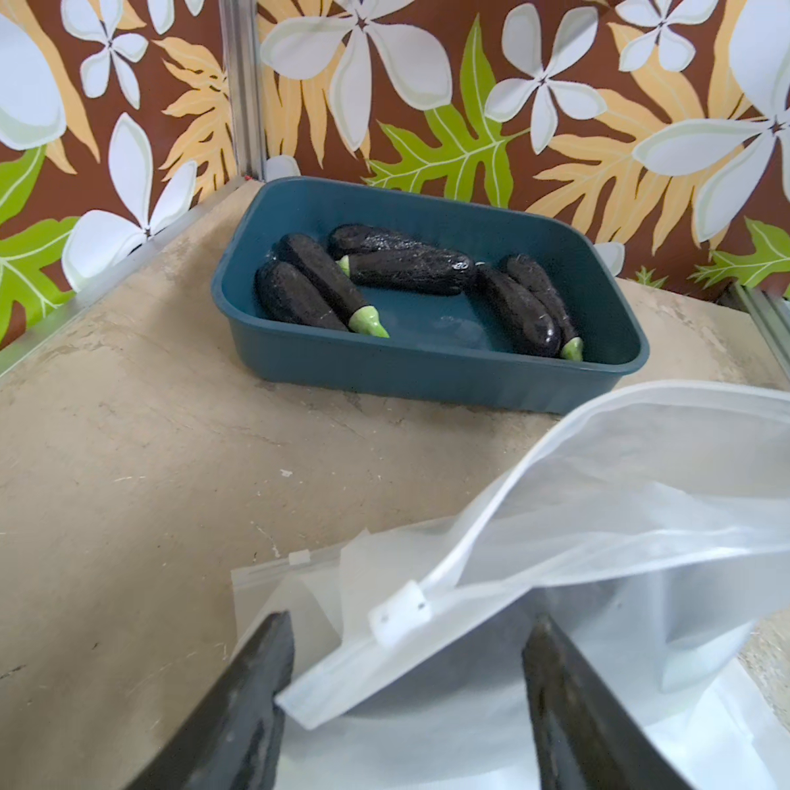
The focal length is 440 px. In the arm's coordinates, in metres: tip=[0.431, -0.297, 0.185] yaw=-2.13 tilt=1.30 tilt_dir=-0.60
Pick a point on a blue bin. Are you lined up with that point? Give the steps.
Blue bin: pixel (433, 374)
Where the gripper would land, going straight down: (368, 781)
Offset right in the picture ~ 0.032 m
Offset up in the picture ~ 0.224 m
Picture right, in the arm's axes = (cos(yaw), sin(yaw)) = (cos(-2.13), sin(-2.13)) = (-0.531, -0.848)
Picture up, in the arm's axes = (-sin(yaw), cos(yaw)) = (0.848, -0.531)
Move = offset right * picture right + offset up * picture up = 0.032 * (-0.531, -0.848) + 0.224 * (0.848, -0.531) = (0.173, -0.146) m
Target = tip + move = (0.431, -0.297) + (0.173, -0.146) = (0.604, -0.443) m
Length of the move = sqrt(0.173**2 + (-0.146)**2) = 0.226 m
Lined up (within 0.02 m)? 0.226 >= 0.02, so no
